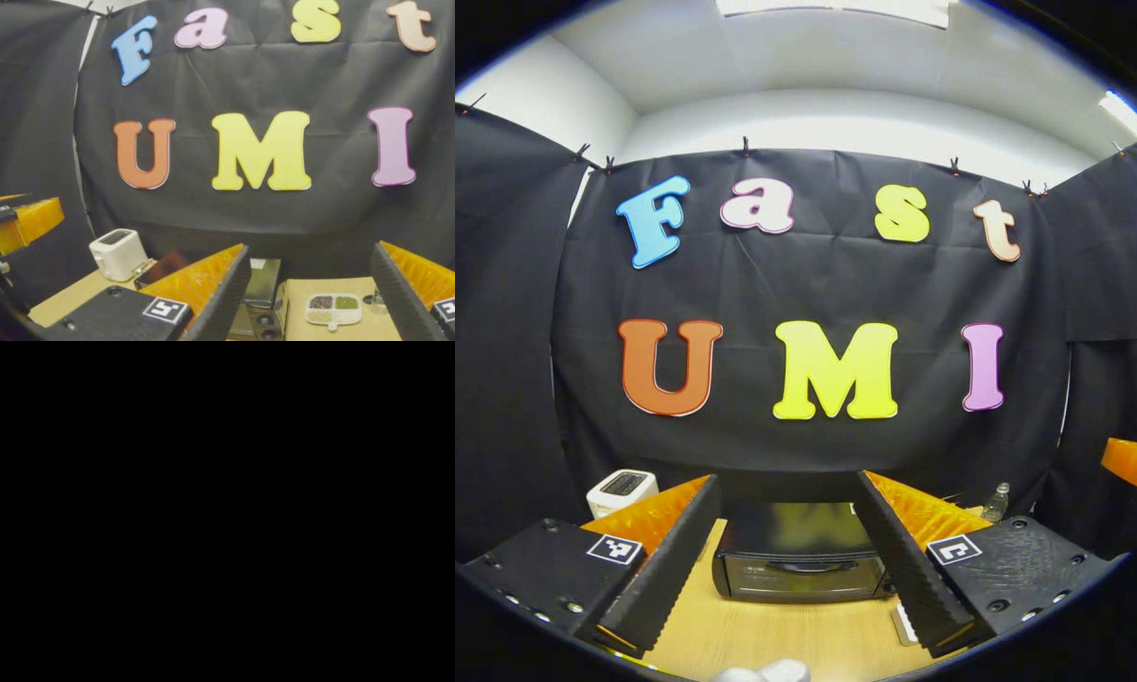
Of the spot at 172,143 and the spot at 314,287, the shallower in depth is the spot at 314,287.
Going straight from the spot at 314,287 to the white toaster at 117,253 covers 69 cm.
By my estimate, the white toaster at 117,253 is 79 cm from the camera.
Straight-line distance, the spot at 227,141 to the spot at 450,133: 79 cm.
The range from the camera to the spot at 245,45 is 80 cm.
